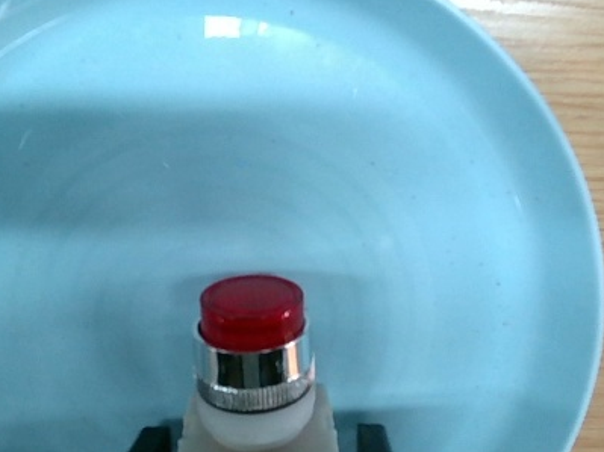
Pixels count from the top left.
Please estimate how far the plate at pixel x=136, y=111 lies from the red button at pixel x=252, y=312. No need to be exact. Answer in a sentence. A string stretched from the plate at pixel x=136, y=111 to the red button at pixel x=252, y=312 would measure 2 inches.
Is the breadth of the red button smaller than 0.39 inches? No.
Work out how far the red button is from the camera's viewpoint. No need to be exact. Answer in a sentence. From where the picture was taken, the red button is about 5 inches away.
